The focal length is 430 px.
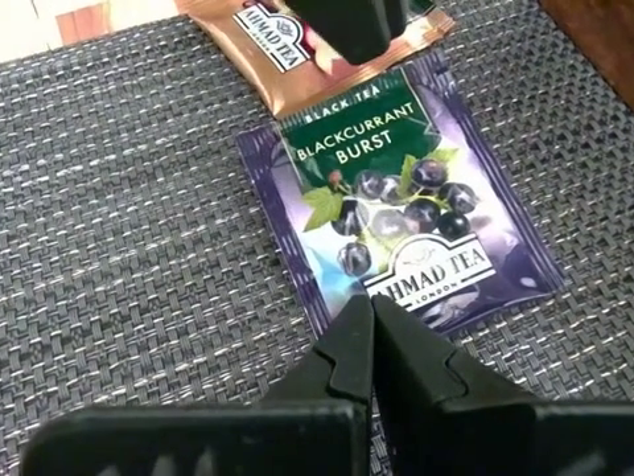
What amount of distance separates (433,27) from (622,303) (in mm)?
102

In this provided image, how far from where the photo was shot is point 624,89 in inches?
5.24

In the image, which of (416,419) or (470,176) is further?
(470,176)

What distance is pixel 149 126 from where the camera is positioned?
0.130m

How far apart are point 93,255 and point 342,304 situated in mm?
66

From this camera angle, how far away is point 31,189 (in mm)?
122

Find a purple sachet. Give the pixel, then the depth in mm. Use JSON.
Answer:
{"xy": [414, 218], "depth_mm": 115}

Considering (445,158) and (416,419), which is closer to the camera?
(416,419)

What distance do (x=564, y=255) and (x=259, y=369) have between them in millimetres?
85

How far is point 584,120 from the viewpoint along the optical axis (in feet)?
0.425

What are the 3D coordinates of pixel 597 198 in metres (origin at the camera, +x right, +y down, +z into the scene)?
(0.080, -0.011, 0.119)

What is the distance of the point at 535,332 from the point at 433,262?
30mm

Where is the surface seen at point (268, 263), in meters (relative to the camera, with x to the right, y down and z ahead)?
(-0.012, 0.007, 0.113)

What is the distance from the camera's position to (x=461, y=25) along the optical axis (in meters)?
0.144

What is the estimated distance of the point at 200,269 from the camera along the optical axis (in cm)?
11.3

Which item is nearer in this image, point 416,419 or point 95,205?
point 416,419

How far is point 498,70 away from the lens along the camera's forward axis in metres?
0.137

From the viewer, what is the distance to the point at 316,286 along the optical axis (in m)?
0.110
